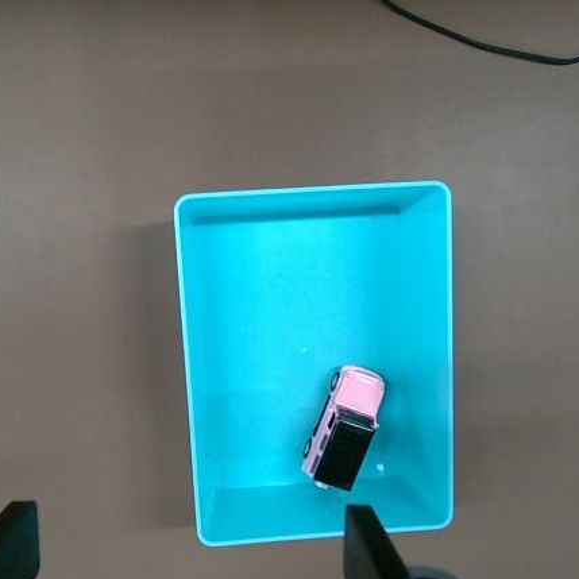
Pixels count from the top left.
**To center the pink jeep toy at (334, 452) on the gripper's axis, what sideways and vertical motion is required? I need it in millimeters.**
Right by 114 millimeters; down by 104 millimeters

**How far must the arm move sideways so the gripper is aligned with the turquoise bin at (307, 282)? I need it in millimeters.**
Right by 94 millimeters

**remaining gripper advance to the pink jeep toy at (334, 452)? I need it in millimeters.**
336 millimeters

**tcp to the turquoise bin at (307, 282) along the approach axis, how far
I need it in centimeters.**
39 centimeters

